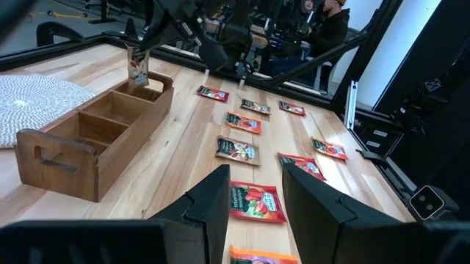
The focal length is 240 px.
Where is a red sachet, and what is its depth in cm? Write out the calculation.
Position in the image: (206, 92)
Opposite edges: (198, 89), (227, 97)
Apparent size = √((227 - 198)² + (97 - 89)²) = 30 px
Physical size ≈ 7.5 cm
Depth = focal length · physical size / apparent size = 240 · 7.5 / 30 = 60.0 cm
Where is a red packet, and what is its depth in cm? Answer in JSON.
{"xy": [255, 204], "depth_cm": 30.6}
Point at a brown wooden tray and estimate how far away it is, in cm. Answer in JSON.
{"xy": [76, 154], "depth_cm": 21.5}
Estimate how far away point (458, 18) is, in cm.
207.6
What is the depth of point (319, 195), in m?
0.07
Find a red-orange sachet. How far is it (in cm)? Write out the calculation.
Position in the image: (248, 124)
Opposite edges: (226, 118), (260, 127)
Apparent size = √((260 - 226)² + (127 - 118)²) = 35 px
Physical size ≈ 7.5 cm
Depth = focal length · physical size / apparent size = 240 · 7.5 / 35 = 51.4 cm
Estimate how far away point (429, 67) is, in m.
2.22
